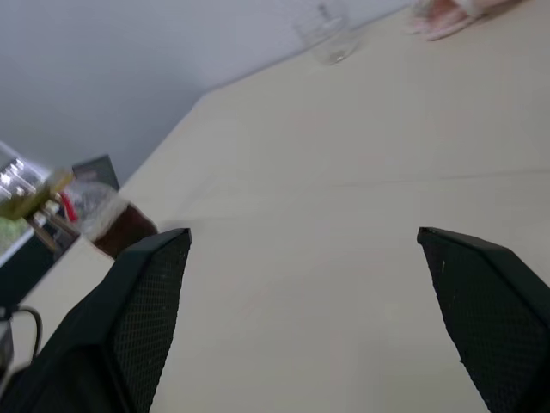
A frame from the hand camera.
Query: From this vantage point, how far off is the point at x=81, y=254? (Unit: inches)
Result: Around 24.7 in.
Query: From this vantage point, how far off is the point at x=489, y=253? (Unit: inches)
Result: Around 2.9 in.
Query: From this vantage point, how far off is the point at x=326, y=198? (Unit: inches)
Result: Around 12.9 in.
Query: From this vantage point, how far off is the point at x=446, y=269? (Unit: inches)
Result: Around 3.5 in.
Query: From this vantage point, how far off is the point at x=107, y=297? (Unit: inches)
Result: Around 2.4 in.
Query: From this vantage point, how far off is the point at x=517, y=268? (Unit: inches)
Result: Around 2.7 in.
